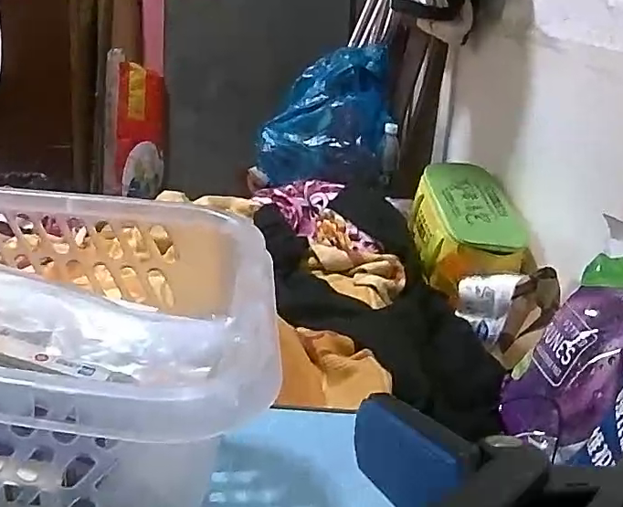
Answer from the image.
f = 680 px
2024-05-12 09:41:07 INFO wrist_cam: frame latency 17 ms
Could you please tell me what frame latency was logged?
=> 17 ms
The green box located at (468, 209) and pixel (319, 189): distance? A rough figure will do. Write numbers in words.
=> thirty-one centimetres
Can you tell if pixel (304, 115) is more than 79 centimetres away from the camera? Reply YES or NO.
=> YES
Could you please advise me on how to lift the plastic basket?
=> Hold the rim and keep it level.
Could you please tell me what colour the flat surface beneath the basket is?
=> It is light blue.
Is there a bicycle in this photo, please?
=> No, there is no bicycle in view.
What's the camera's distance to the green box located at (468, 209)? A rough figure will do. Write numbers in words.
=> one hundred twenty-four centimetres
